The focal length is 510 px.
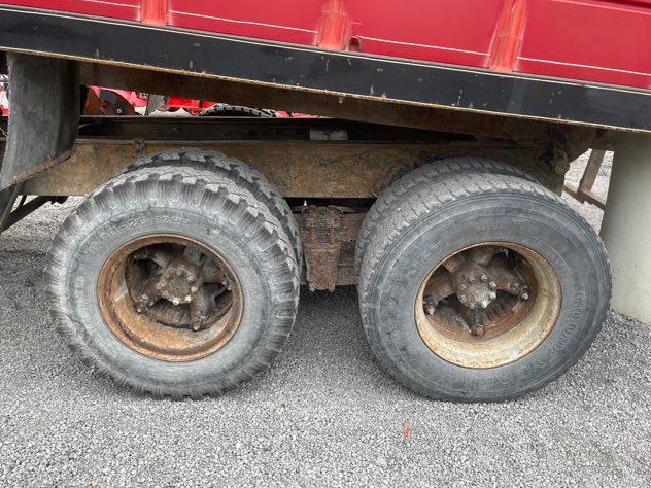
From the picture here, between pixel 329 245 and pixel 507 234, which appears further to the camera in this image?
pixel 329 245

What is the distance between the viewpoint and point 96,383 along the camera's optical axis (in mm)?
2741

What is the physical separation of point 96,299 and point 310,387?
1196 mm

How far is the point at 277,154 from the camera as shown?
2828 mm

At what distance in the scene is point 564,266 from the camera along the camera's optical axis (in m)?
2.48

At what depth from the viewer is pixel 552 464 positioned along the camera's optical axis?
236cm

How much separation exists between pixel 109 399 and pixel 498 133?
2431mm

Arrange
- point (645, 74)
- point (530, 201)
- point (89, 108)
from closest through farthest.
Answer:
point (645, 74) → point (530, 201) → point (89, 108)

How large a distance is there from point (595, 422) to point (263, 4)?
2.56 meters

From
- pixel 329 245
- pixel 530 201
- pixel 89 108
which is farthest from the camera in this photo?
pixel 89 108

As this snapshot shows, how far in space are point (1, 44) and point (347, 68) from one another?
135 centimetres

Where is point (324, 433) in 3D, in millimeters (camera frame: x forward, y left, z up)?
(2464, 2, -922)

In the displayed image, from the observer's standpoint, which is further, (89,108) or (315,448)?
(89,108)

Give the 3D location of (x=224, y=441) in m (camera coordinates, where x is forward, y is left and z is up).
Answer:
(2.39, 0.48, -0.93)

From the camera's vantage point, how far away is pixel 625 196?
8.92 feet

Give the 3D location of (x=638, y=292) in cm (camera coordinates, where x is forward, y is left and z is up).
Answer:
(274, -169, -26)

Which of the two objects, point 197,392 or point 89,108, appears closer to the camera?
point 197,392

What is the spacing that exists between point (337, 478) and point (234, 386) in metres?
0.72

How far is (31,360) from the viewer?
2.87 metres

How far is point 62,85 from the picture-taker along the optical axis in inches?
98.3

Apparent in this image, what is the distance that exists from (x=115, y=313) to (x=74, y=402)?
0.50 metres

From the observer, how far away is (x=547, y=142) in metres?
2.76

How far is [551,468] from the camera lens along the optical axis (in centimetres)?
233
